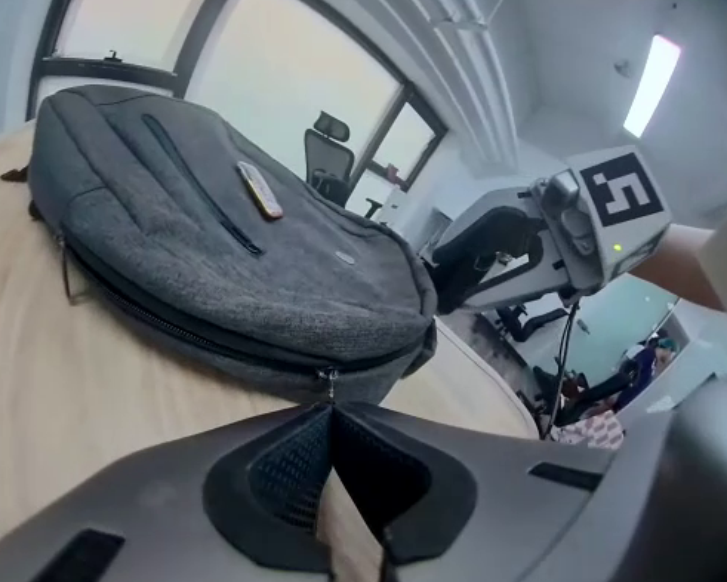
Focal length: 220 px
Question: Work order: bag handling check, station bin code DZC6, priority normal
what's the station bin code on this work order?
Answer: DZC6

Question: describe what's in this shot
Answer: A grey backpack lies on a light wood table in front of a gripper, with a second gripper device carrying a black-and-white marker on the right and an office behind.

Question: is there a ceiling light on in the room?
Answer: Yes, at upper right.

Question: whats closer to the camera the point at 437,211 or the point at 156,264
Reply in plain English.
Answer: The point at 156,264 is in front.

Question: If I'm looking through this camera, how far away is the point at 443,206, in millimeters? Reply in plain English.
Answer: 2977 millimetres.

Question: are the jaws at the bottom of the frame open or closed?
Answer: The gripper is closed, with its tips together.

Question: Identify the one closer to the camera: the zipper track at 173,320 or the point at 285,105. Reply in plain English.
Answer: It looks like the zipper track at 173,320 is nearer.

